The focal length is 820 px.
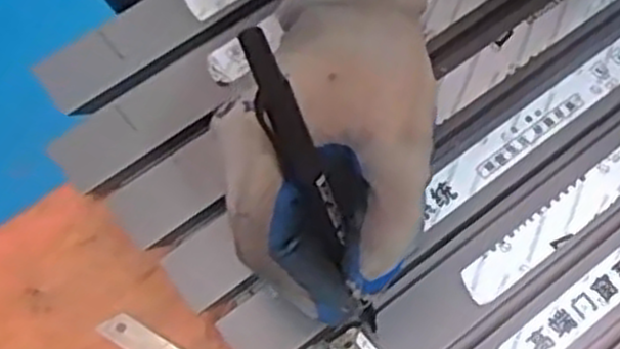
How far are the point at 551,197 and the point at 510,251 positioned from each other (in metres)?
0.04

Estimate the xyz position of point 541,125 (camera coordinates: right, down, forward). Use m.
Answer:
(0.119, -0.025, 0.409)

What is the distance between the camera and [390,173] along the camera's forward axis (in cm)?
32.2

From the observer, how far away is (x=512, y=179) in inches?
15.78

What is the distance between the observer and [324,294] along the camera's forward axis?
0.33m

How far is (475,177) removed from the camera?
402 mm

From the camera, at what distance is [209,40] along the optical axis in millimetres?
441

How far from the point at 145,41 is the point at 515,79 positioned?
0.629 ft

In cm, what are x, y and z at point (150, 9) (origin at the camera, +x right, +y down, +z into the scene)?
(-8.1, -8.6, 45.3)

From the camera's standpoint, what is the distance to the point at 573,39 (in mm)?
427

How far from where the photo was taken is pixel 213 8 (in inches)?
17.73

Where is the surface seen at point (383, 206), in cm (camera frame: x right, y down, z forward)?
(2.9, 1.3, 32.1)

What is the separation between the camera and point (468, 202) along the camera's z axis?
397 millimetres

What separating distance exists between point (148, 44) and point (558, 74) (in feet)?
0.70

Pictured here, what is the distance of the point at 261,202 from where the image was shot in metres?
0.31

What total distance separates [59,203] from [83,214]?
15 millimetres
